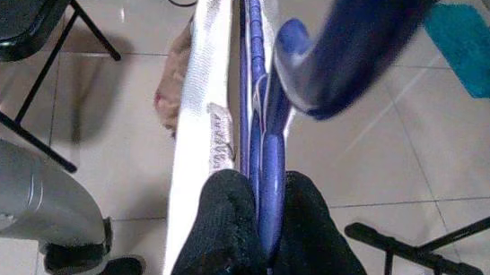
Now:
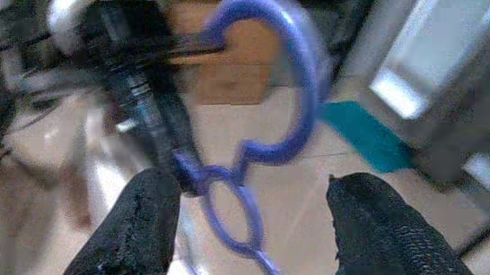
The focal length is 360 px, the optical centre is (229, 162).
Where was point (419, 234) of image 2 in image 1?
on the gripper
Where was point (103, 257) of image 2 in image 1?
on the gripper
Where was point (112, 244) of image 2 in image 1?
on the gripper
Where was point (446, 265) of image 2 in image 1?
on the gripper
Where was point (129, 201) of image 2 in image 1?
on the gripper
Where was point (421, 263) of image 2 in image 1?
on the gripper
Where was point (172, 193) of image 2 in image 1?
on the gripper
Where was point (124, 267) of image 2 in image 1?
on the gripper
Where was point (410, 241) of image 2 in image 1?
on the gripper
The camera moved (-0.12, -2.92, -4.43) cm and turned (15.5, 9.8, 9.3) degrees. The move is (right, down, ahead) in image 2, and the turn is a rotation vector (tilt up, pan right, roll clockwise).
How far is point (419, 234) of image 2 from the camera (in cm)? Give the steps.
Match in image 1: it moves with the camera, so can't triangulate
Estimated depth ≈ 6.7 cm
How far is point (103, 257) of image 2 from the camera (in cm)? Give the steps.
Match in image 1: it moves with the camera, so can't triangulate
Estimated depth ≈ 6.4 cm
